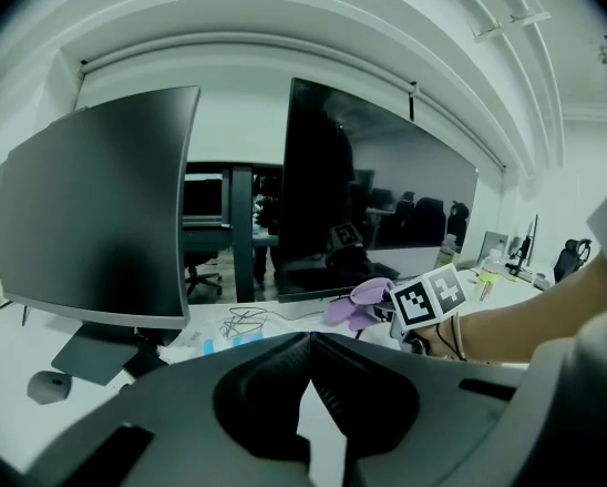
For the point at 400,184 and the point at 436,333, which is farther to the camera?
the point at 400,184

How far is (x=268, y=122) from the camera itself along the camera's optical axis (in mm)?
577

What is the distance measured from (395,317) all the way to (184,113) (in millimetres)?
430

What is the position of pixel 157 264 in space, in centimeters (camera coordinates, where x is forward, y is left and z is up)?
(16.7, 17.6, -2.4)

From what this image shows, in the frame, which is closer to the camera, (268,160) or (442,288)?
(442,288)

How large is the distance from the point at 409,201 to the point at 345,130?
201mm

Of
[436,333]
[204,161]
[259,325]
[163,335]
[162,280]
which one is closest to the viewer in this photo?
[162,280]

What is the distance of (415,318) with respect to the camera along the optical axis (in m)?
0.192

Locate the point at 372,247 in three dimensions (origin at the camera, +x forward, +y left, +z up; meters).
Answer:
(0.321, -0.139, -0.008)

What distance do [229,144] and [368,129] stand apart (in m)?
0.527

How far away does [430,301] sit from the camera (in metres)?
0.175

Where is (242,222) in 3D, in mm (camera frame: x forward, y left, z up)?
(670, 253, 88)

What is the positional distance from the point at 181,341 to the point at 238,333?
0.119m

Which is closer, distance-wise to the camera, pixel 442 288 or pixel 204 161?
pixel 442 288

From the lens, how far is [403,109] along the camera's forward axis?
0.706 m

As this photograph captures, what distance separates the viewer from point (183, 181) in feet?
0.587

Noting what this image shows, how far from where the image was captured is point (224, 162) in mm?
575

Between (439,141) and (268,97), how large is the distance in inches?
24.68

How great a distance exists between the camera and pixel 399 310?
0.716 ft

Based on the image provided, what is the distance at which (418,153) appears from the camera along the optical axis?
296mm

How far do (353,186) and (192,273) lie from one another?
196.9 cm

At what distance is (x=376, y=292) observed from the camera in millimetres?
333

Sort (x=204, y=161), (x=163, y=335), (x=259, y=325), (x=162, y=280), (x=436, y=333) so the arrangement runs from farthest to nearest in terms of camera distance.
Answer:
(x=204, y=161) > (x=259, y=325) > (x=163, y=335) > (x=436, y=333) > (x=162, y=280)
